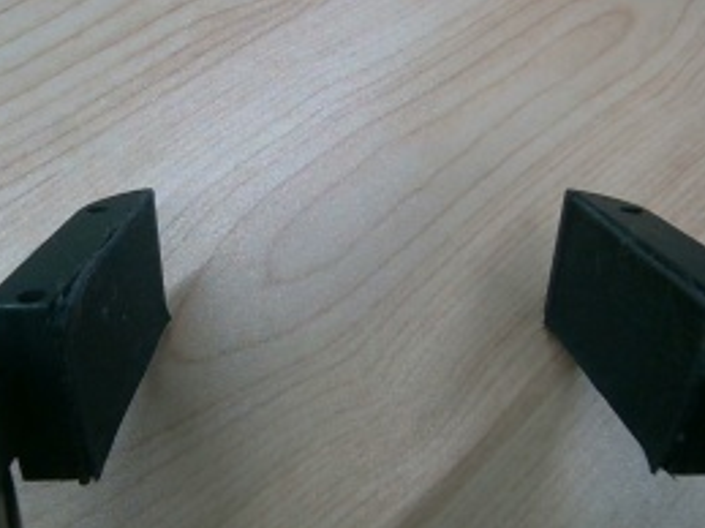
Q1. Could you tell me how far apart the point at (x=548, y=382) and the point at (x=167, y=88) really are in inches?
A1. ~4in

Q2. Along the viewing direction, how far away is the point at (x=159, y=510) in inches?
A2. ~4in

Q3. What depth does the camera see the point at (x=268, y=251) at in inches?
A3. ~4in

